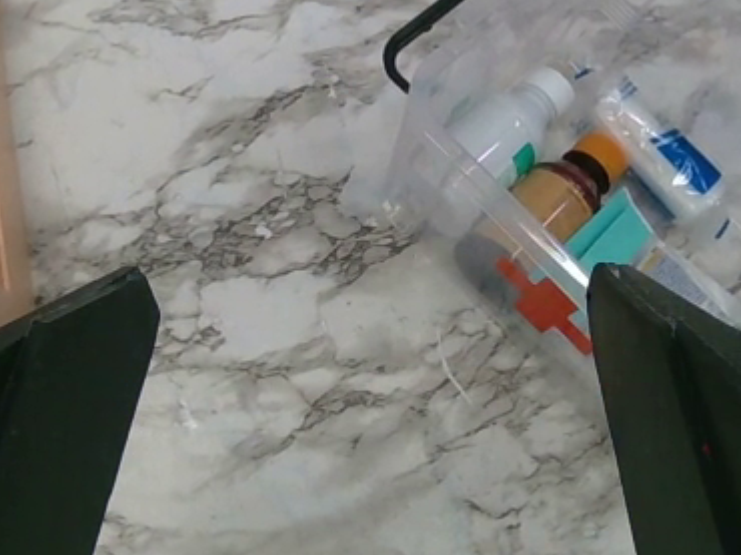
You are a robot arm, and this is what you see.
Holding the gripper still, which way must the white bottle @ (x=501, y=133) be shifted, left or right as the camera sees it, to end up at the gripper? left
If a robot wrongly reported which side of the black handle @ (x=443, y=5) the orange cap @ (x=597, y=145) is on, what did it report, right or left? left
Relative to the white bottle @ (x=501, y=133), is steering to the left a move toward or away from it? away from
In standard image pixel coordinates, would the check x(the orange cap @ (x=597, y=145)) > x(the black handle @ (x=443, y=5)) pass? yes
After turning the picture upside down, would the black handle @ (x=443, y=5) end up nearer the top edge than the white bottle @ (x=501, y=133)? no
